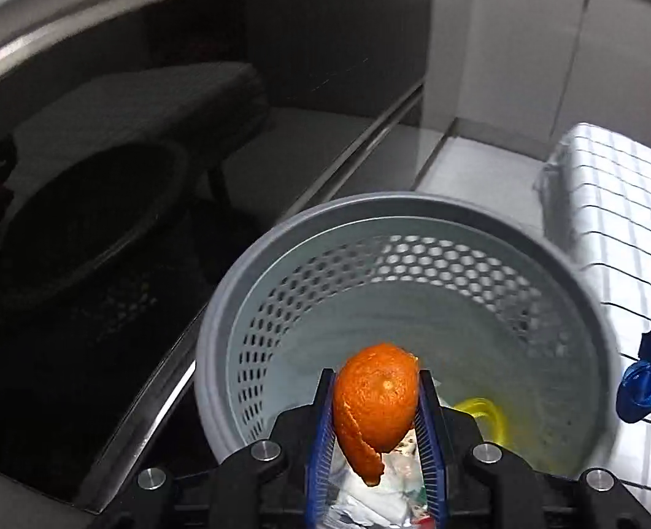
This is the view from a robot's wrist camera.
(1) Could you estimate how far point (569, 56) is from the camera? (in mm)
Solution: 868
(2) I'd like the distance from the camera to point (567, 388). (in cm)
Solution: 21.5
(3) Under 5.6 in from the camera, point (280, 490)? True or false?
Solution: True
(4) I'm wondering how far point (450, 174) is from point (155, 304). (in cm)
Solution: 103.4
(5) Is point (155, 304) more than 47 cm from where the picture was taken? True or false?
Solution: False
